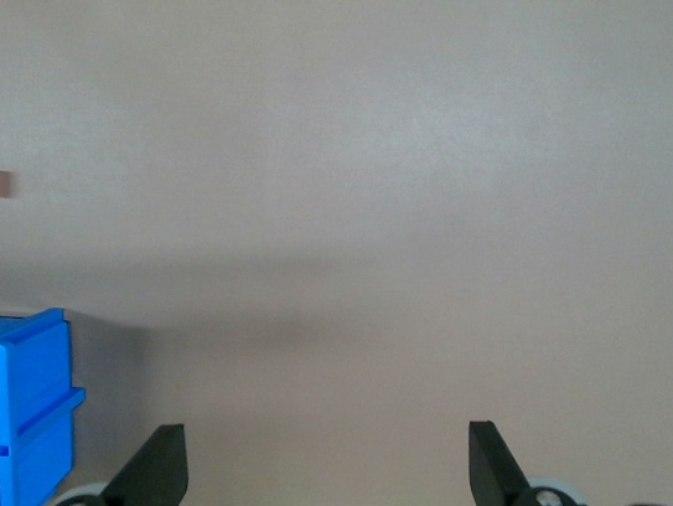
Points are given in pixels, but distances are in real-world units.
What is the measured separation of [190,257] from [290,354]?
0.192 meters

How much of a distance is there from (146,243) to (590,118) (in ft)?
2.017

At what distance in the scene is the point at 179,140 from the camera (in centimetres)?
64.3

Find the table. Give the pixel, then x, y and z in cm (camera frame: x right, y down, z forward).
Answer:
[327, 444], at (-1.2, 27.9, 69.6)

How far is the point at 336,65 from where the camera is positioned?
61.6 centimetres

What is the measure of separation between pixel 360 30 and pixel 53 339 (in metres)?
0.564

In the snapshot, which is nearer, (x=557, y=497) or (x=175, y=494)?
(x=557, y=497)

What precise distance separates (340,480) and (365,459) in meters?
0.050

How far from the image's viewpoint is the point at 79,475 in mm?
724

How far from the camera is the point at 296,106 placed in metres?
0.627

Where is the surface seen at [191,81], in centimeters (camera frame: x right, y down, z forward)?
(-18.7, -22.3, 63.0)

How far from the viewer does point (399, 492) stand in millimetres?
702

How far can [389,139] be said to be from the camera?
24.66 inches

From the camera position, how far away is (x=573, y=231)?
2.067 ft

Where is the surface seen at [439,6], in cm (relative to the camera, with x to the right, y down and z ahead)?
(13.0, -31.1, 59.8)

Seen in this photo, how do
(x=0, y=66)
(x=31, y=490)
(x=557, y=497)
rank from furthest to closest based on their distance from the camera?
1. (x=0, y=66)
2. (x=31, y=490)
3. (x=557, y=497)

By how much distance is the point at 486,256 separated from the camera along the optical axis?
0.642m

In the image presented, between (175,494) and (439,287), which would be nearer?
(175,494)
